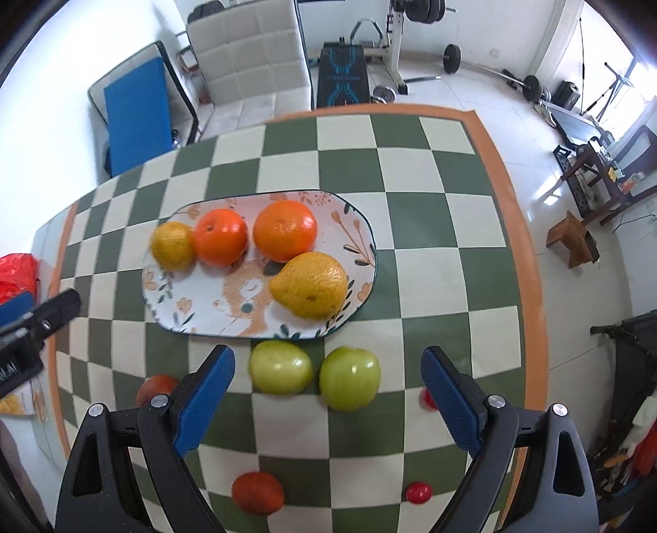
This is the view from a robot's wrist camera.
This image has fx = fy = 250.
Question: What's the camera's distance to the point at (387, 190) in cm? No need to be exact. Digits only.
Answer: 29

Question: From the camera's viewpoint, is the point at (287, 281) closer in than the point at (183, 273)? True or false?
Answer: True.

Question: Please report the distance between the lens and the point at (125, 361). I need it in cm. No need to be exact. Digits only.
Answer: 26

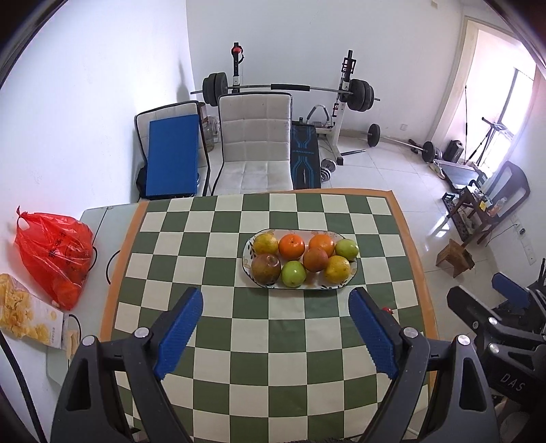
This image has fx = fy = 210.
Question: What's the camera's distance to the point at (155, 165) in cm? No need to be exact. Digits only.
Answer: 95

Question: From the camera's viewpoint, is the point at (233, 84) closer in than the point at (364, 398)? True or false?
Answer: False.

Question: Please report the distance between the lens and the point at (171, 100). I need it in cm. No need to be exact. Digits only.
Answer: 128

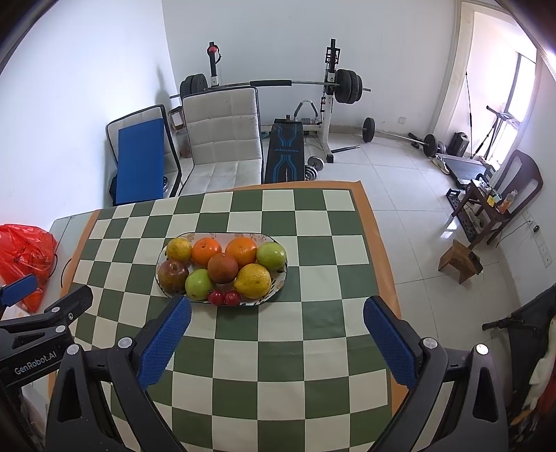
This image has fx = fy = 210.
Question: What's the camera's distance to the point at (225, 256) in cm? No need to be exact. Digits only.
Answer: 35

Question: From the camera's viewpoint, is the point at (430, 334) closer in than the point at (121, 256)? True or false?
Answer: False.

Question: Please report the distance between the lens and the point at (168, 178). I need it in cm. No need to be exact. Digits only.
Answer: 108

